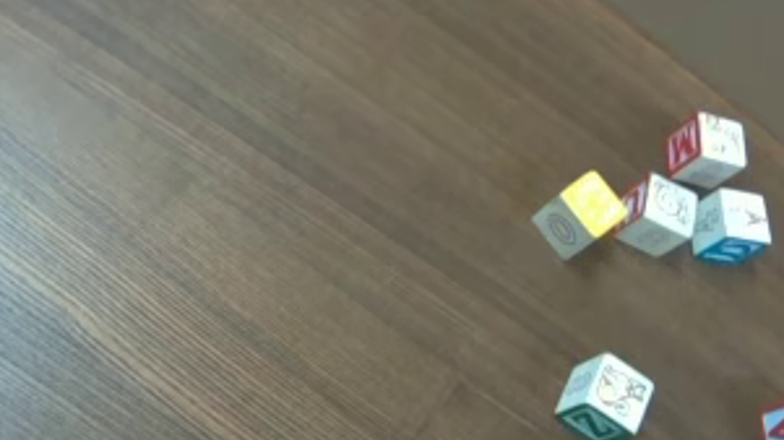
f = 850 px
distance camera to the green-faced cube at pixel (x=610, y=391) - 0.40 meters
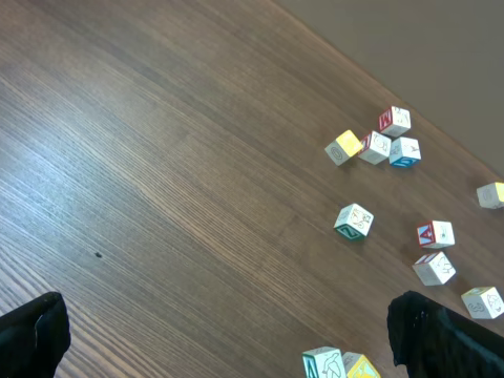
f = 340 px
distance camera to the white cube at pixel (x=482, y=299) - 0.42 meters
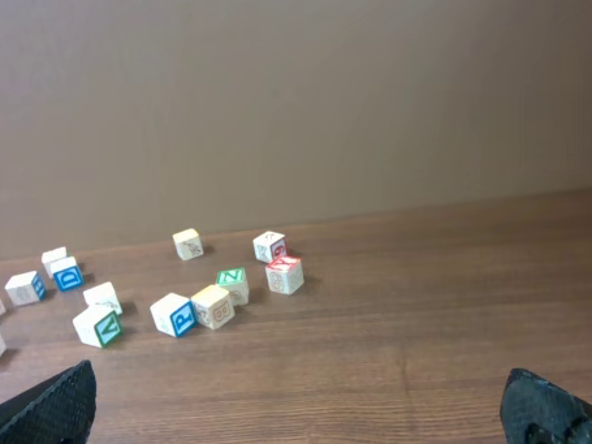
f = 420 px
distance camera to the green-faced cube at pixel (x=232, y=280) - 0.45 meters
